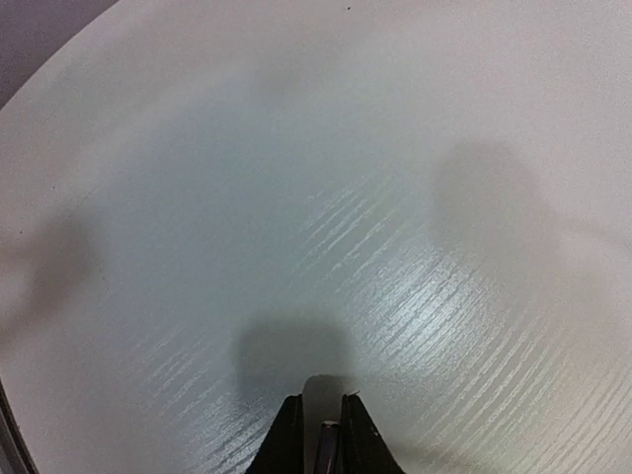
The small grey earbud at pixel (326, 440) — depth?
approx. 0.088 m
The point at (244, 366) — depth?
approx. 0.103 m
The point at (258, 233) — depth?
approx. 0.117 m
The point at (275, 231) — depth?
approx. 0.116 m
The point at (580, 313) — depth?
approx. 0.091 m
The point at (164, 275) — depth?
approx. 0.117 m
